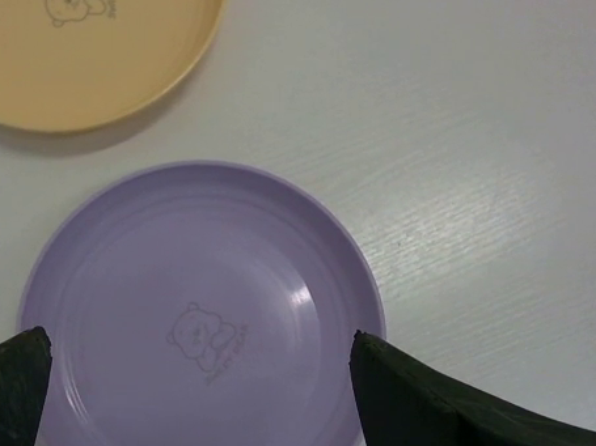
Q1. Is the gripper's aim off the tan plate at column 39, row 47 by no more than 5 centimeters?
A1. No

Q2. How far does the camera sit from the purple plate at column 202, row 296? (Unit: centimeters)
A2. 29.6

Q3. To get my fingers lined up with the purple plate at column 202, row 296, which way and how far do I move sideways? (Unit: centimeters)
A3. left: 0.6

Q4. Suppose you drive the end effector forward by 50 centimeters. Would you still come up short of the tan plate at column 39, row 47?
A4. No

